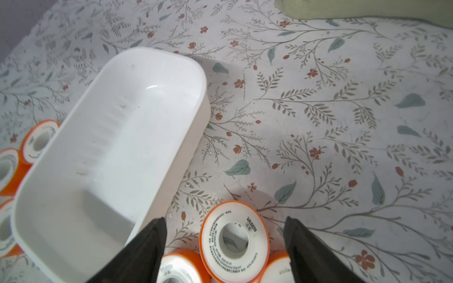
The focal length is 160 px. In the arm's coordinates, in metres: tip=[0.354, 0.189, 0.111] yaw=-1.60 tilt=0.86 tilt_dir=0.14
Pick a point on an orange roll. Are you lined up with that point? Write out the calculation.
Orange roll: at (234, 241)
Where the gripper would land if lowered straight down: (240, 218)
Gap right in the image: about -0.009 m
Gap up in the image: about -0.024 m
Image right, in the arm's axes = (cos(yaw), sin(yaw)) = (cos(-1.60), sin(-1.60)) = (-0.029, -1.000)
Image up, in the arm's axes = (-sin(yaw), cos(yaw)) = (1.000, -0.029)
Move = gap right * image right + gap up * image up = -0.009 * (-0.029, -1.000) + (-0.024) * (1.000, -0.029) = (-0.024, 0.010) m
New position = tip + move = (0.354, 0.189) + (-0.024, 0.010) = (0.330, 0.199) m
Length of the move = sqrt((-0.024)^2 + 0.010^2) = 0.026 m
Lined up (within 0.02 m)? 0.026 >= 0.02, so no
